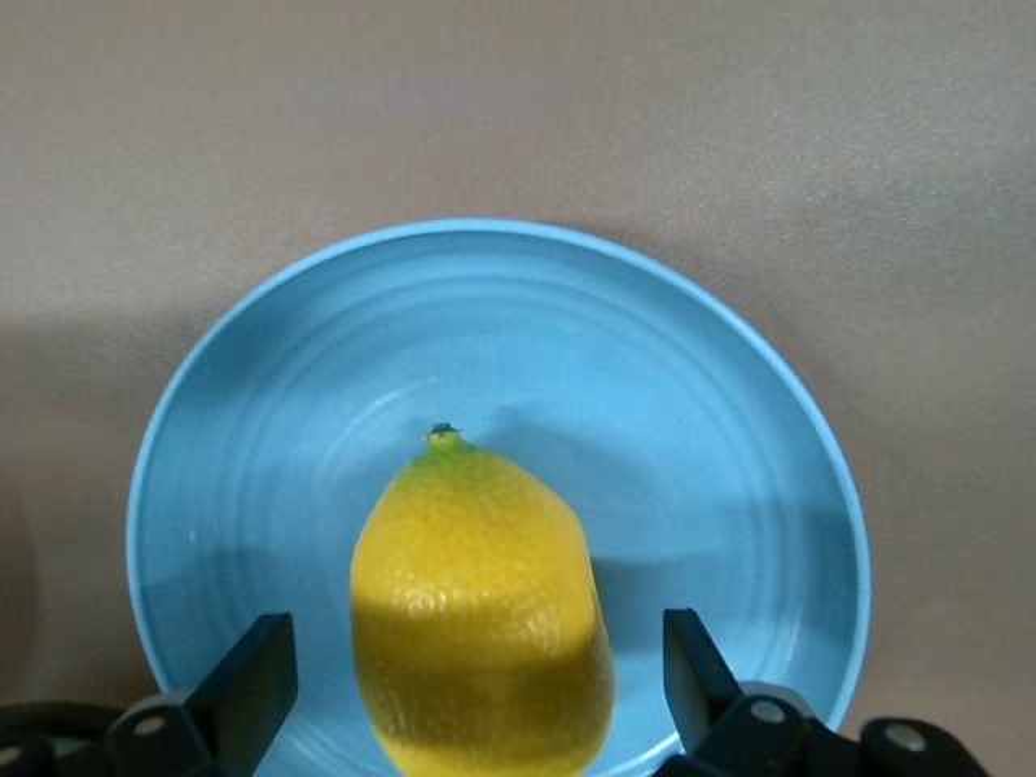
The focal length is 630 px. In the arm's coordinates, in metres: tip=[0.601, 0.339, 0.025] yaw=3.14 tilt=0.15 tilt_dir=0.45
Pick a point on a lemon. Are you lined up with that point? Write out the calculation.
Lemon: at (481, 607)
Going straight down, the gripper lands at: (480, 619)
Gap right in the picture ~ 0.007 m
Gap up in the picture ~ 0.022 m
Picture right, in the arm's axes = (cos(yaw), sin(yaw)) = (cos(3.14), sin(3.14)) = (-1.000, 0.002)
Picture up, in the arm's axes = (-sin(yaw), cos(yaw)) = (-0.002, -1.000)
Move = gap right * picture right + gap up * picture up = 0.007 * (-1.000, 0.002) + 0.022 * (-0.002, -1.000) = (-0.007, -0.022) m
Target = tip + move = (0.601, 0.339) + (-0.007, -0.022) = (0.594, 0.317) m
Distance to move = sqrt((-0.007)**2 + (-0.022)**2) = 0.023 m
Lined up (within 0.02 m)? 0.023 >= 0.02, so no
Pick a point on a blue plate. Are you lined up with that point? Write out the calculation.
Blue plate: at (488, 324)
Going straight down, the gripper lands at: (480, 619)
Gap right in the picture ~ 0.000 m
Gap up in the picture ~ 0.076 m
Picture right, in the arm's axes = (cos(yaw), sin(yaw)) = (cos(3.14), sin(3.14)) = (-1.000, 0.002)
Picture up, in the arm's axes = (-sin(yaw), cos(yaw)) = (-0.002, -1.000)
Move = gap right * picture right + gap up * picture up = 0.000 * (-1.000, 0.002) + 0.076 * (-0.002, -1.000) = (0.000, -0.076) m
Target = tip + move = (0.601, 0.339) + (0.000, -0.076) = (0.601, 0.263) m
Distance to move = sqrt(0.000**2 + (-0.076)**2) = 0.076 m
Lined up (within 0.02 m)? 0.076 >= 0.02, so no
